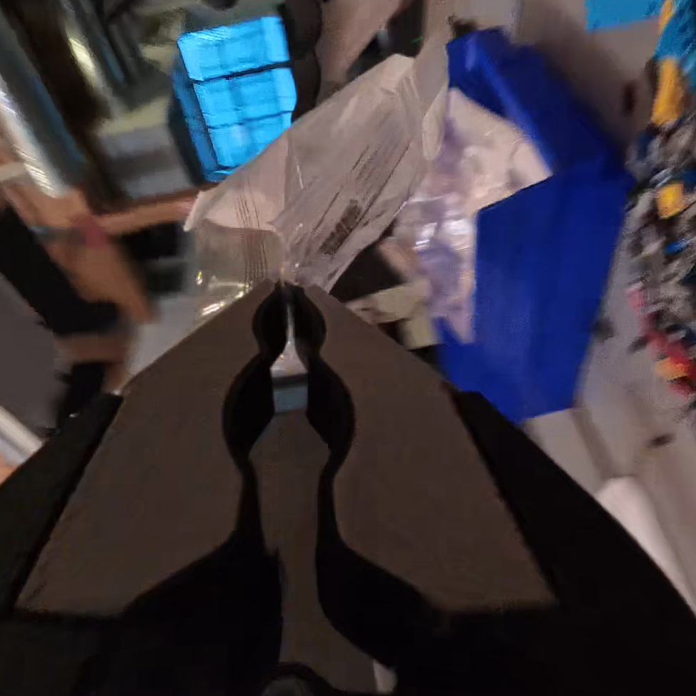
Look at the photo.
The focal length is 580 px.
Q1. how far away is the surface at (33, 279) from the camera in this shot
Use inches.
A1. 30.4

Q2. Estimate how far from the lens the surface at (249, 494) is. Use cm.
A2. 7.7

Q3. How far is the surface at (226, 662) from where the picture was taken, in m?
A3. 0.352

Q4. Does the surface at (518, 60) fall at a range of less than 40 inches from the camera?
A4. yes

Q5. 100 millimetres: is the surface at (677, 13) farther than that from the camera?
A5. yes

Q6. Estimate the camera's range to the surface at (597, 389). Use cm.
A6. 50.4

